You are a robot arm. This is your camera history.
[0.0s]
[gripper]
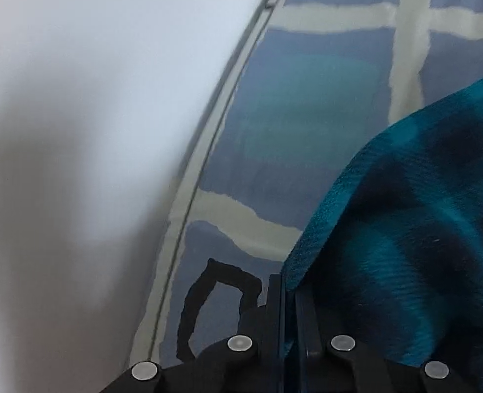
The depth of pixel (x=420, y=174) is 5 in.
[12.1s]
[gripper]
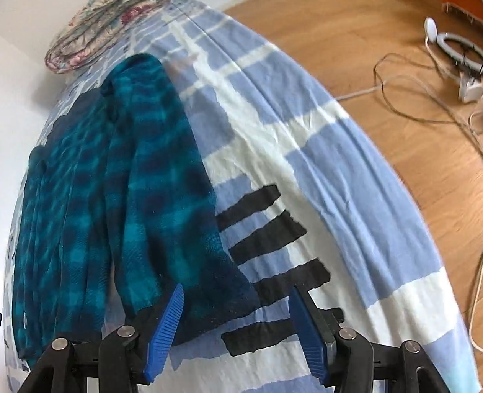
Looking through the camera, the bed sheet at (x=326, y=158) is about 6 in away.
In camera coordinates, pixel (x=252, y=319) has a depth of 5 in.
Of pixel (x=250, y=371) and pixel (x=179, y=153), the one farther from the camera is pixel (x=179, y=153).
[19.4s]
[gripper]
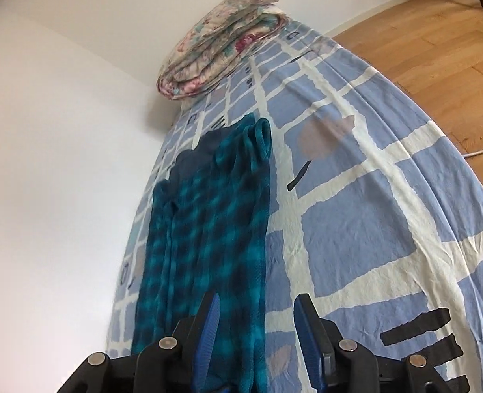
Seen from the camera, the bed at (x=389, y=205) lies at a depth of 8 in.
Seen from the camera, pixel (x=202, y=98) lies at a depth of 47 in.
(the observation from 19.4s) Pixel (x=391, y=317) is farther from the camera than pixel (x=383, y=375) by 4 in.
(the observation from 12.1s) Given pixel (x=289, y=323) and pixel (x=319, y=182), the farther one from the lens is pixel (x=319, y=182).
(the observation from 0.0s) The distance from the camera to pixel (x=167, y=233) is 9 in.
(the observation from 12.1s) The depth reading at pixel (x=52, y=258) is 10 in.
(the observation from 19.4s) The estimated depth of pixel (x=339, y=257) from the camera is 9 in.
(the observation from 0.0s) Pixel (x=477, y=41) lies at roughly 5 in from the camera.
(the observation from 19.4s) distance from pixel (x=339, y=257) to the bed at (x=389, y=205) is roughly 3 in
